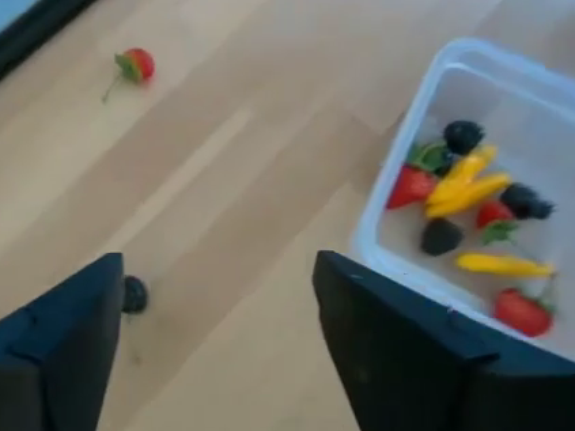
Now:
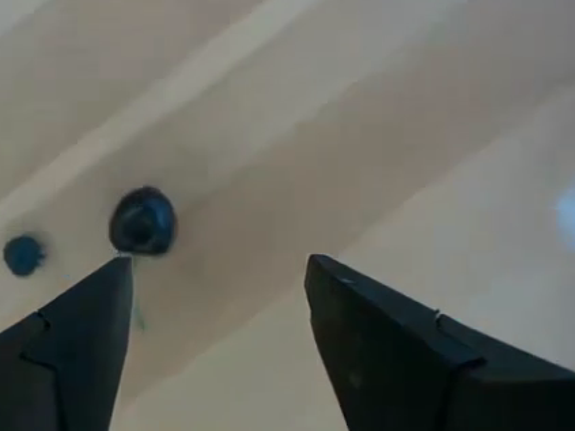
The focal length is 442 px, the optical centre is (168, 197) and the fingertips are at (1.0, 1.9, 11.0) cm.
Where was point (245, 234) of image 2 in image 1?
[188, 296]
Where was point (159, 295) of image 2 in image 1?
[141, 344]
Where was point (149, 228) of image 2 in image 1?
[132, 297]
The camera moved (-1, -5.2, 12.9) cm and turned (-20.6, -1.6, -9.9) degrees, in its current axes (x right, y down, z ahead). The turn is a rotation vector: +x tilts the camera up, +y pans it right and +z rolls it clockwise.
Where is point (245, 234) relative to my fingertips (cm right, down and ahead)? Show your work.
In image 1: (188, 296)
Lens distortion: small
Corrected for the turn = (188, 296) rotated by (20.6, 1.6, 9.9) degrees = (197, 139)
Parallax in y = 139 - 234 = -95 px
Pixels from centre = 139 - 197 = -58 px
Depth = (focal length * move down - pixels from centre * move ahead) / parallax = (442 * (-5.2) - (-58) * 12.9) / (-95) = (-2298.4 - (-748.2)) / (-95) = -1550.2 / (-95) = 16.3 cm
Right of the camera = (x - centre x) * depth / focal length = (245 - 168) * 16.3 / 442 = 2.8 cm
Down from the camera = (y - centre y) * depth / focal length = (234 - 197) * 16.3 / 442 = 1.4 cm
Offset = (right, down, depth) - fingertips = (2.8, 1.4, 16.3) - (1.0, 1.9, 11.0) = (1.8, -0.5, 5.3) cm
Would closing now pinch that exact spot? no
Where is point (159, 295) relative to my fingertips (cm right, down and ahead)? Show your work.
In image 1: (141, 344)
Lens distortion: small
Corrected for the turn = (141, 344) rotated by (20.6, 1.6, 9.9) degrees = (144, 175)
Parallax in y = 175 - 295 = -120 px
Pixels from centre = 175 - 197 = -22 px
Depth = (focal length * move down - pixels from centre * move ahead) / parallax = (442 * (-5.2) - (-22) * 12.9) / (-120) = (-2298.4 - (-283.8)) / (-120) = -2014.6 / (-120) = 16.8 cm
Right of the camera = (x - centre x) * depth / focal length = (159 - 168) * 16.8 / 442 = -0.3 cm
Down from the camera = (y - centre y) * depth / focal length = (295 - 197) * 16.8 / 442 = 3.7 cm
Offset = (right, down, depth) - fingertips = (-0.3, 3.7, 16.8) - (1.0, 1.9, 11.0) = (-1.3, 1.8, 5.8) cm
Would closing now pinch that exact spot? no
